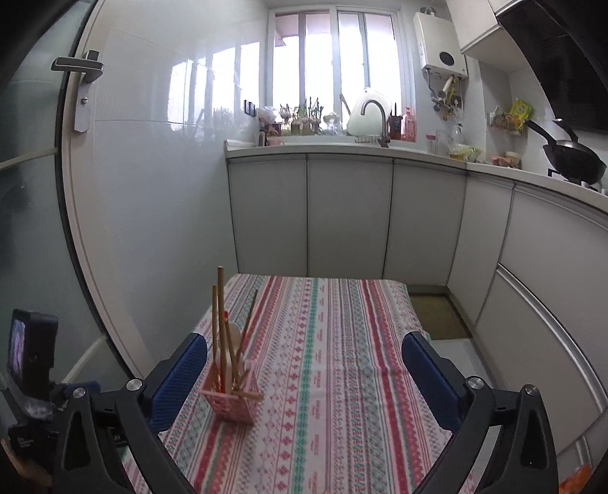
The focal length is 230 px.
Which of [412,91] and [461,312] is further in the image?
[412,91]

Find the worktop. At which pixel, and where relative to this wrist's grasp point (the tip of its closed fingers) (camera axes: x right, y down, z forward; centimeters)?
(342, 361), offset (8.0, 16.8, 34.7)

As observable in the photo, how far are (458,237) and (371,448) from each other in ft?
3.71

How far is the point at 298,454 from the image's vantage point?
0.28 m

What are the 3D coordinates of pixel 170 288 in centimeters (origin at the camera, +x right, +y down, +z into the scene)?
(-46.7, 7.2, 71.2)

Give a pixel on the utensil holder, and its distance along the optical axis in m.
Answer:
[233, 407], 0.308 m

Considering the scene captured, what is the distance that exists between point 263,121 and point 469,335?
1808mm

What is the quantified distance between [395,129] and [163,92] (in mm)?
1417

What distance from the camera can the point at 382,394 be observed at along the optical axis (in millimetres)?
386

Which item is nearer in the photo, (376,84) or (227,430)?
(227,430)

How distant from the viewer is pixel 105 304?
0.33m

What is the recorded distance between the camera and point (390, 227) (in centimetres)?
108.7

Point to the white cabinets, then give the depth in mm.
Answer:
[350,217], 1095 mm

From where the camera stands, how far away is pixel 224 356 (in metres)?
0.32

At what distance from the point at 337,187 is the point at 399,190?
0.30 m

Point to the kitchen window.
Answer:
(334, 57)

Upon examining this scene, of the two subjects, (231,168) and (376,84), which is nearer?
(231,168)

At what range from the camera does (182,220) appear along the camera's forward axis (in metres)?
0.77

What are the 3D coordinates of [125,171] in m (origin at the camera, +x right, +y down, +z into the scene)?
(-0.485, -0.257, 0.453)

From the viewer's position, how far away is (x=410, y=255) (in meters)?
1.14

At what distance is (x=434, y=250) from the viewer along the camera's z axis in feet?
3.61
